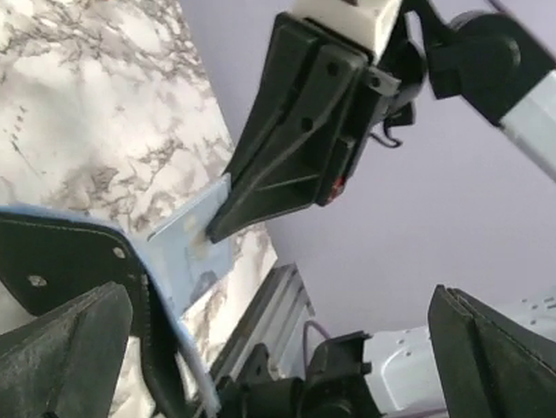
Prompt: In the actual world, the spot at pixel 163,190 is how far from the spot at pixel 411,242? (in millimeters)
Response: 393mm

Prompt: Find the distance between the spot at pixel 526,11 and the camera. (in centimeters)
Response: 63.9cm

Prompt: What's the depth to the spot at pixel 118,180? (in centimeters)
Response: 46.8cm

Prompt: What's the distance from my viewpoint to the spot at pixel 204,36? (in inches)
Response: 29.5in

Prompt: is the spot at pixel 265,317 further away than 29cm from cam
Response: Yes

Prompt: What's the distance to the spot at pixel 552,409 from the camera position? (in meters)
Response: 0.078m

